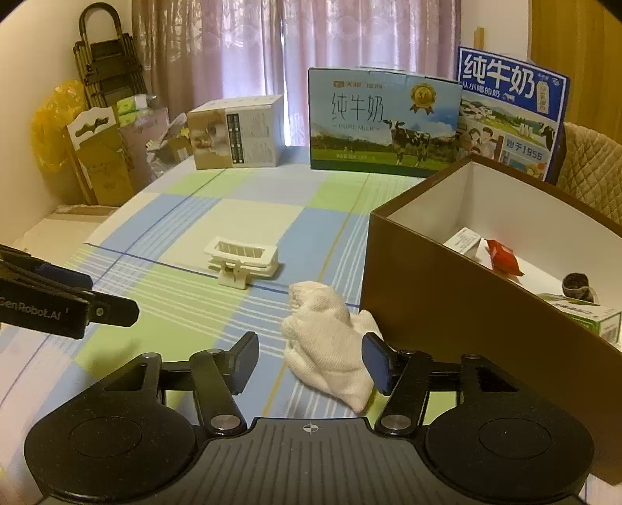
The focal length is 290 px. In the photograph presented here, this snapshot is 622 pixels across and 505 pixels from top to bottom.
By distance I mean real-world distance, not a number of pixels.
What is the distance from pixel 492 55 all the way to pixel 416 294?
19.42 inches

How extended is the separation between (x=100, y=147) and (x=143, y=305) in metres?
1.068

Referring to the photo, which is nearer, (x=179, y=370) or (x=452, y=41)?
(x=179, y=370)

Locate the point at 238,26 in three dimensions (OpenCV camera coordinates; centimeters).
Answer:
(-37.4, -124.8, 107.5)

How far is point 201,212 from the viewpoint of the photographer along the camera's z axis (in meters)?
0.435

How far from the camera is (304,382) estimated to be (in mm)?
223

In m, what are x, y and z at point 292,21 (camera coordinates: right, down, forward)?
(-0.091, -1.187, 1.021)

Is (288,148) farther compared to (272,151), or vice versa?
(288,148)

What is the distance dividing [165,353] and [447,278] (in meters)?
0.245

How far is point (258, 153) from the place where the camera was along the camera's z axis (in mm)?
538

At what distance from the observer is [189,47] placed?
1.189 m

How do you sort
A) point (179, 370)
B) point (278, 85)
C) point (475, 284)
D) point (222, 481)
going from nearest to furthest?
point (222, 481)
point (179, 370)
point (475, 284)
point (278, 85)

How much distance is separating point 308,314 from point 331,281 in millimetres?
115

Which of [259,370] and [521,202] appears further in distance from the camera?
[521,202]

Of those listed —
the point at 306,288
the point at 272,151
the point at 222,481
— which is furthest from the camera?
the point at 272,151

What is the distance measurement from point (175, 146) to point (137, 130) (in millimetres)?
219

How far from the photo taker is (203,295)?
0.301 meters

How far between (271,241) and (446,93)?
39.2 cm

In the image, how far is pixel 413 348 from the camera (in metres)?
0.223

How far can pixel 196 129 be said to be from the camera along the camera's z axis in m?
0.506

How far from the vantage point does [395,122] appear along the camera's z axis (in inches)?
17.79

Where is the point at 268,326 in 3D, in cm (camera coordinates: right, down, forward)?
(-4.0, 5.5, 26.8)

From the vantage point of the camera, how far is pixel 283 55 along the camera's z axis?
115.5 cm
